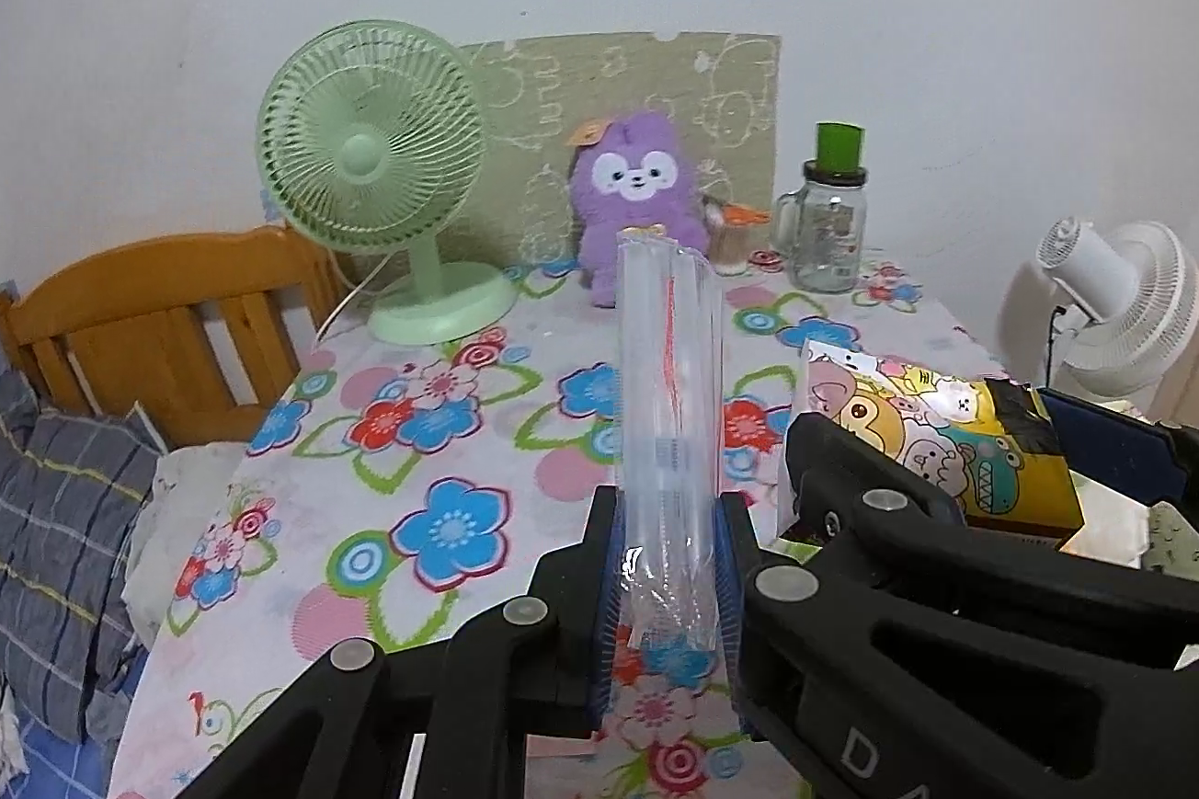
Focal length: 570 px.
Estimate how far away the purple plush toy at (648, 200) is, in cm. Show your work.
Physical size ≈ 12.6 cm
Endpoints: (583, 222), (694, 186)
Size in the image = √((694 − 583)² + (222 − 186)²) = 117 px
Depth = focal length × physical size / size in the image = 570 × 12.6 / 117 = 61.4 cm
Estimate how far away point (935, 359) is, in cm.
50.6
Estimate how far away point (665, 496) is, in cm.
11.2
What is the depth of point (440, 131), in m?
0.417
